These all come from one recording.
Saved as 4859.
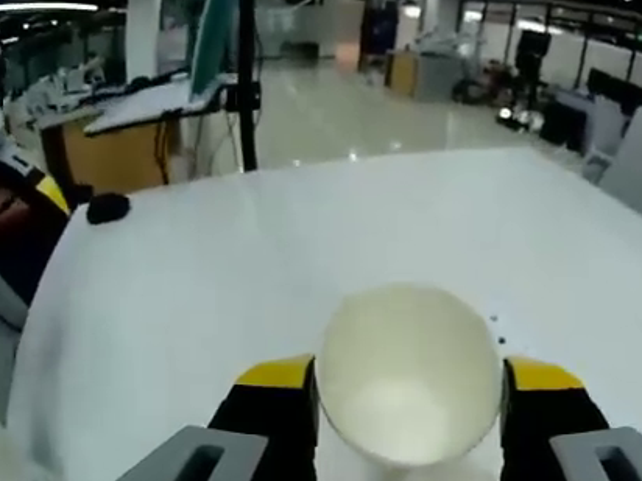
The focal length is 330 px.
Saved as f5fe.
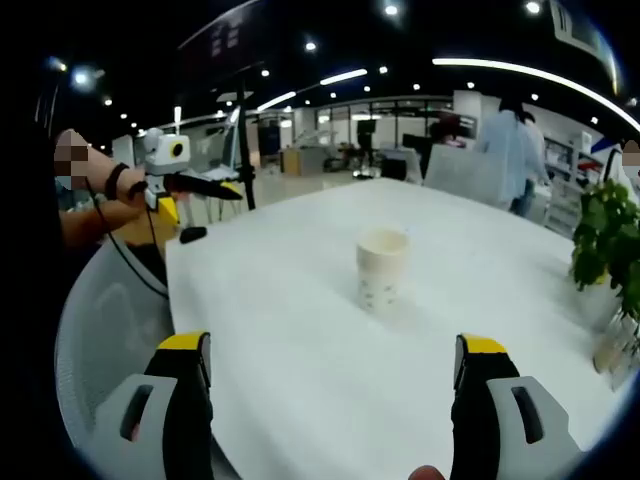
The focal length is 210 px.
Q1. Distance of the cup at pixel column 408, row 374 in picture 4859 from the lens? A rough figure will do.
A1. around 11 cm

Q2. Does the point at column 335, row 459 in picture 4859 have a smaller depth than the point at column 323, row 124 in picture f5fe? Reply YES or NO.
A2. YES

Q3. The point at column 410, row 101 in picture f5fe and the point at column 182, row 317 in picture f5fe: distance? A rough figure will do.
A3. around 638 cm

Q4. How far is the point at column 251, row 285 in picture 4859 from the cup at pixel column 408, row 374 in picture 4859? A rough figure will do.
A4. around 30 cm

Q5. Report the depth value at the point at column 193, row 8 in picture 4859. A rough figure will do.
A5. around 486 cm

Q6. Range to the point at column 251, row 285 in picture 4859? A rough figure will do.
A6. around 38 cm

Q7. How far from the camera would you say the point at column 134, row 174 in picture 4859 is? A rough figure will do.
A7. around 170 cm

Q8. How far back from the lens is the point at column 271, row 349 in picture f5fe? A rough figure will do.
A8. around 25 cm

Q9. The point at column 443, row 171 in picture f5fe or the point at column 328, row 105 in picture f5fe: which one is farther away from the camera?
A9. the point at column 328, row 105 in picture f5fe

